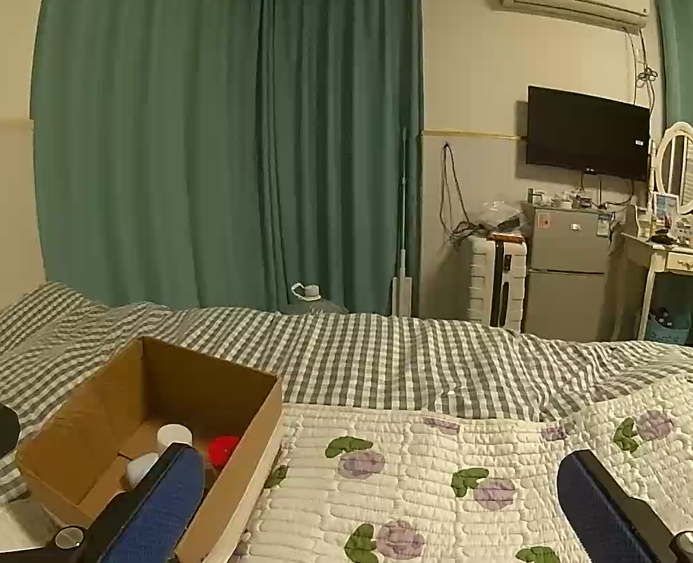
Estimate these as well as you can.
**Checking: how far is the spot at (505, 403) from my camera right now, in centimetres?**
about 47.7 centimetres

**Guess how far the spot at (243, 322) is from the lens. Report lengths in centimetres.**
about 73.0 centimetres

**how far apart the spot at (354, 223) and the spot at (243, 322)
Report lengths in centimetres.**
about 173.2 centimetres

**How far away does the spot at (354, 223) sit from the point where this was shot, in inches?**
about 94.5 inches

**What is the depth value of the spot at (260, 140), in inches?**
about 92.5 inches

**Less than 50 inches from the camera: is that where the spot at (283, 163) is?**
no

